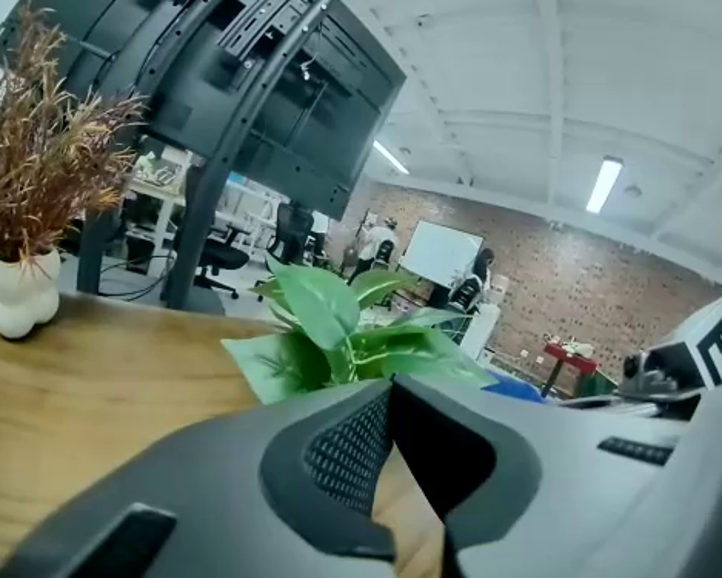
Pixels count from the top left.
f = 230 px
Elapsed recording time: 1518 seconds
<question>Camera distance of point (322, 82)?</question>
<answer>Depth: 0.54 meters.</answer>
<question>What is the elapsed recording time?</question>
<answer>1518 seconds</answer>
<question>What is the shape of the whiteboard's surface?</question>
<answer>Rectangular</answer>
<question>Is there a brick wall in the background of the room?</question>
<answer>Yes, there is.</answer>
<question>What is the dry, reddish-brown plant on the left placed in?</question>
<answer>A white vase</answer>
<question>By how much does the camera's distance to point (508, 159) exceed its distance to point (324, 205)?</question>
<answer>I'd say 1.73 meters.</answer>
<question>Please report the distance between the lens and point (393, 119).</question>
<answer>Roughly 2.72 meters from the viewpoint.</answer>
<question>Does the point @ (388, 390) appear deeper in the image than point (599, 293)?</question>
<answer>no</answer>
